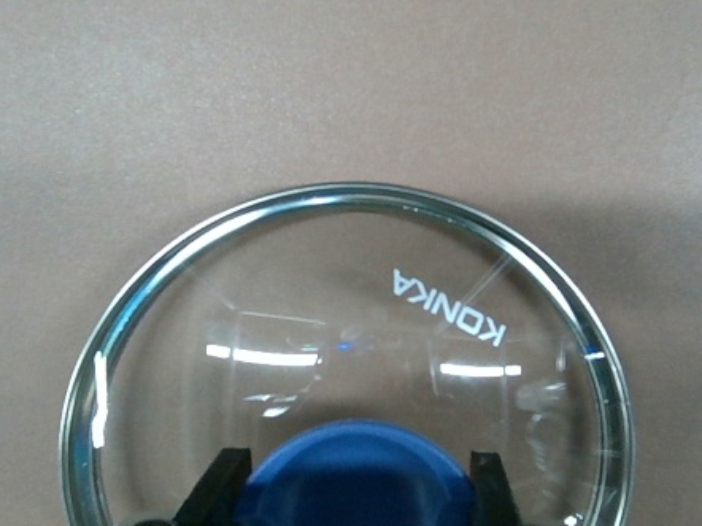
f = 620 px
Euclidean the surface at x=61, y=53–the surface at x=455, y=504 - 16.9 cm
nearest pick (the surface at x=455, y=504, the surface at x=51, y=305) - The surface at x=455, y=504
measured distance the surface at x=293, y=129 to the surface at x=51, y=305 - 9.4 cm
the surface at x=486, y=99 depth (from camera) - 18.5 cm
viewer distance to the surface at x=293, y=129 - 18.9 cm
the surface at x=645, y=291 camera depth - 19.0 cm
